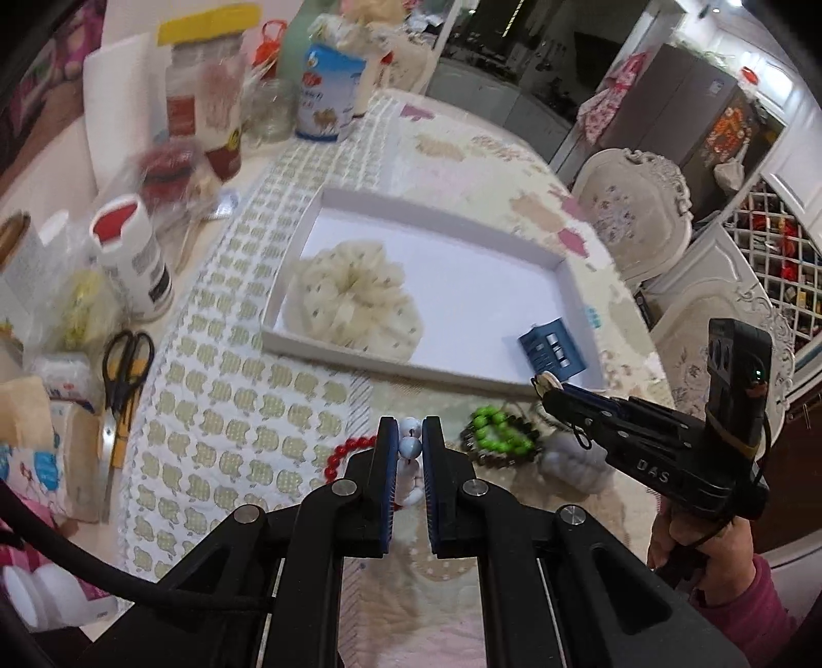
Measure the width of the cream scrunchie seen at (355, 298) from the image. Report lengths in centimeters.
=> 10.8 cm.
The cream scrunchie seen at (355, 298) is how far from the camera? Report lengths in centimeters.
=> 26.2 cm.
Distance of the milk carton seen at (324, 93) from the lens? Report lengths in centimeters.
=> 36.2 cm.
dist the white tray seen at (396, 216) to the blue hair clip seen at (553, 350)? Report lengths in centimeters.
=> 23.8 cm.
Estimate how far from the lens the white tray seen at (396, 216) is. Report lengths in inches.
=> 14.2 in.
